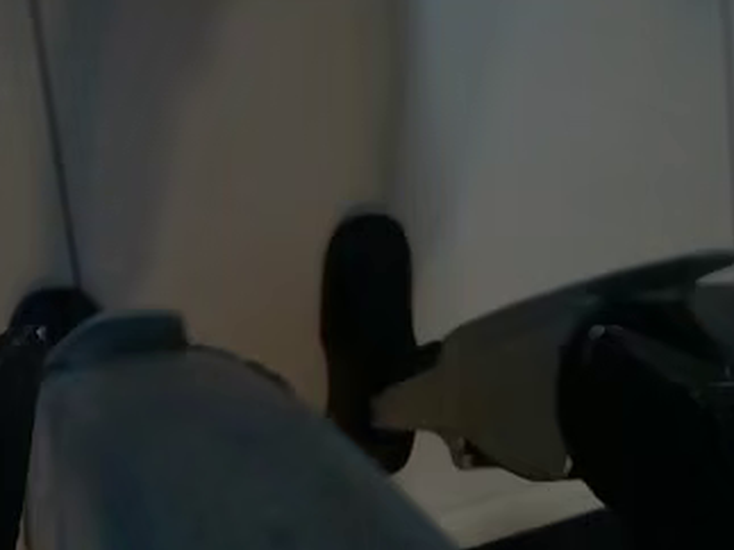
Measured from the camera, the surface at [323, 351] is 29.0 inches away.
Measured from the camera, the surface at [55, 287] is 25.5 inches away.
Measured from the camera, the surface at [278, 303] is 28.2 inches away.
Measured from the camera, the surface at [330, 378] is 29.1 inches away.
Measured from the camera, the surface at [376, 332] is 28.6 inches away.
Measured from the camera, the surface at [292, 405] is 9.3 inches away.
